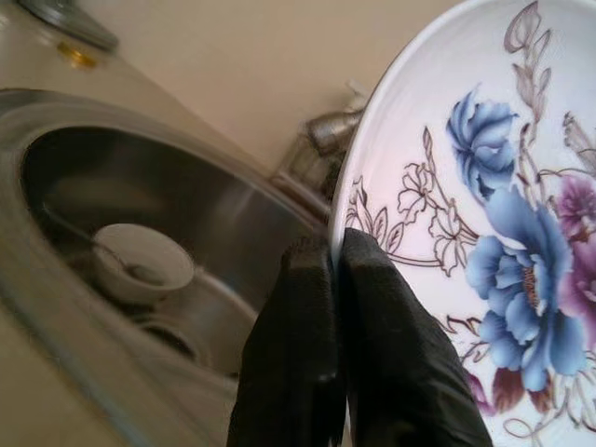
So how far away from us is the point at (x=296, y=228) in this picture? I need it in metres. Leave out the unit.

0.545

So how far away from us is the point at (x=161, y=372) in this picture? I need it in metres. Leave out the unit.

0.165

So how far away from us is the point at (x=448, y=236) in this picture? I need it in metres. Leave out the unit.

0.131

